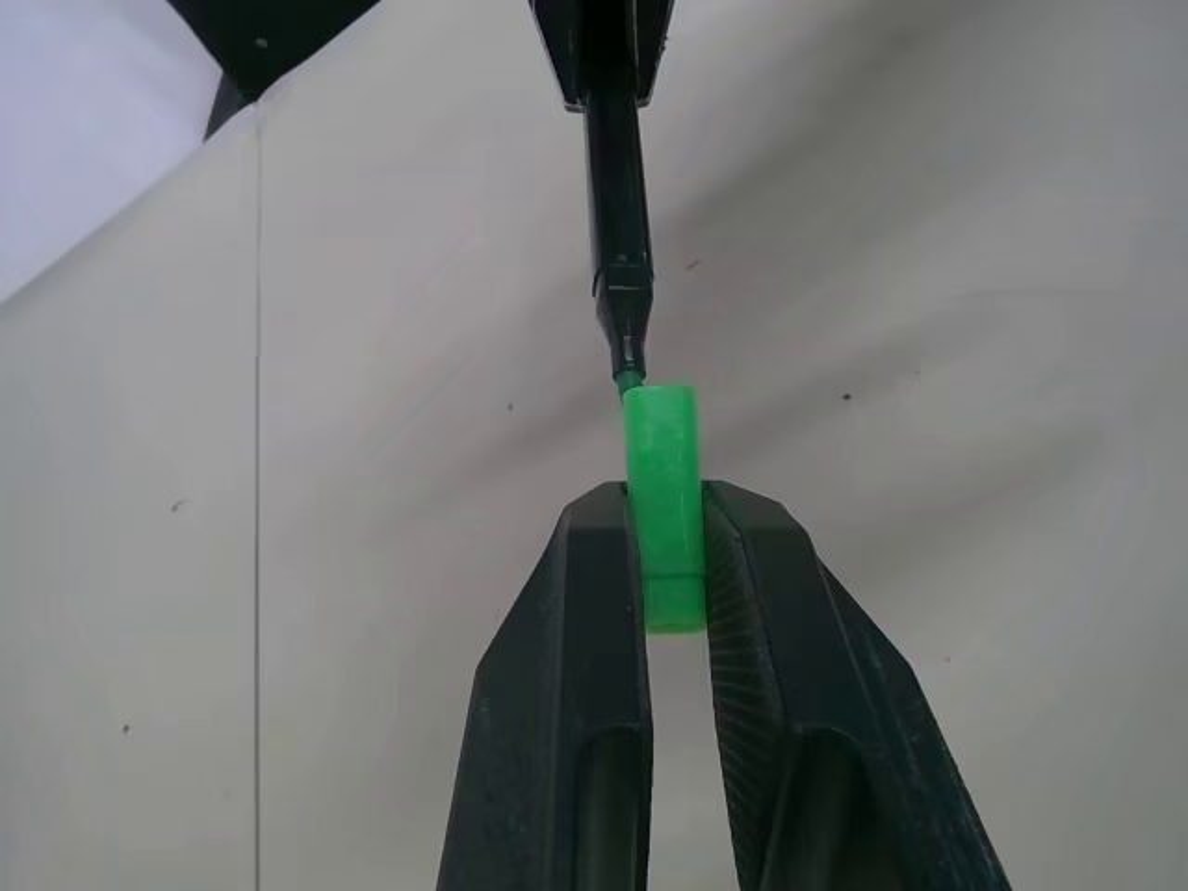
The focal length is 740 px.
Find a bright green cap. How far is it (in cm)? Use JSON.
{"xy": [658, 413], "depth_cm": 9.9}
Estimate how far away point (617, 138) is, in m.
0.132
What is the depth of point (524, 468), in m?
0.237
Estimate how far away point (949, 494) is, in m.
0.169
